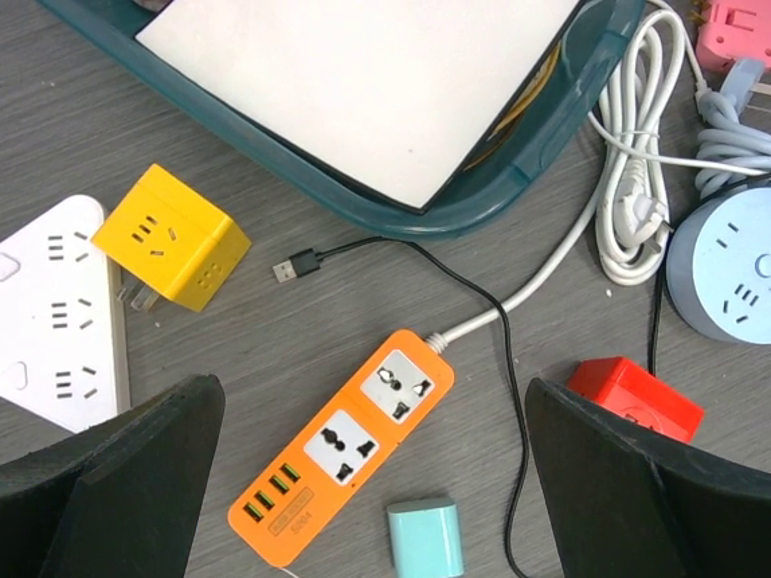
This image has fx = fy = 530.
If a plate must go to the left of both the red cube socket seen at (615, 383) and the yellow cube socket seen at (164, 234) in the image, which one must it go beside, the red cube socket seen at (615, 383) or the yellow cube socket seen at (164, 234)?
the yellow cube socket
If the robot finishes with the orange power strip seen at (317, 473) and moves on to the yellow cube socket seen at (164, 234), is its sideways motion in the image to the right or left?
left
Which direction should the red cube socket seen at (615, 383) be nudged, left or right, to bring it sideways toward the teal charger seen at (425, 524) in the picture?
left
